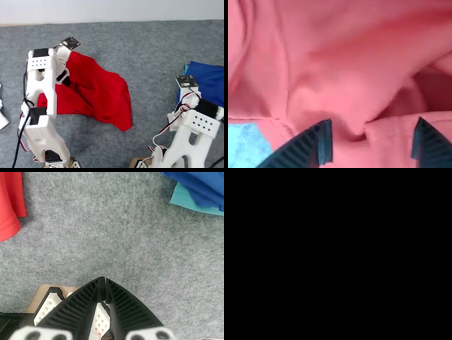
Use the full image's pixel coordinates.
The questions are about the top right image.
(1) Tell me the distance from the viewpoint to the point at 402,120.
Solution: around 0.143 metres
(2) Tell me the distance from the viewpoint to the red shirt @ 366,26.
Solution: around 0.159 metres
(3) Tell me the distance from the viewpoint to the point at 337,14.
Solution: around 0.162 metres
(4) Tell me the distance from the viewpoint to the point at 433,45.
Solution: around 0.145 metres
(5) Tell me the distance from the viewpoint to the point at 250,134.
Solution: around 0.192 metres
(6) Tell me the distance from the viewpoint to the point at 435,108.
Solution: around 0.156 metres
